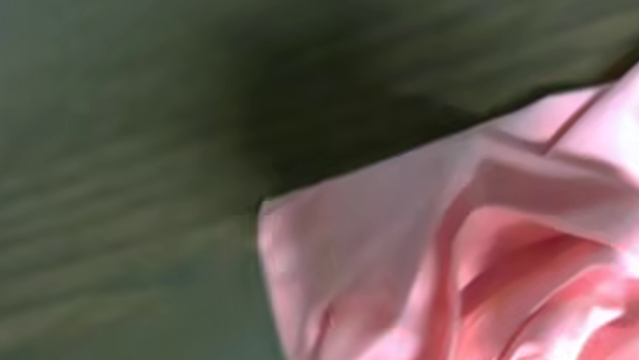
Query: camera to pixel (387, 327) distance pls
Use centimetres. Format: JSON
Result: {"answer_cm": 16.7}
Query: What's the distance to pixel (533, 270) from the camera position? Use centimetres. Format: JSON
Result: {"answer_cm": 17.5}
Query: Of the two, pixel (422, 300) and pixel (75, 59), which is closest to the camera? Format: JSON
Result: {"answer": "pixel (422, 300)"}
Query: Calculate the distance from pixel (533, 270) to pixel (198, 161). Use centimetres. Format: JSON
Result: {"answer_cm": 15.0}
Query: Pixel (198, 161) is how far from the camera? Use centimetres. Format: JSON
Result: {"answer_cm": 25.7}
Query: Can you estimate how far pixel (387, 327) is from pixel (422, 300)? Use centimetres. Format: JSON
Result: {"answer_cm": 1.4}
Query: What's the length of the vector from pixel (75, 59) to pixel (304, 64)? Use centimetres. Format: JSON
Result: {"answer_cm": 10.4}
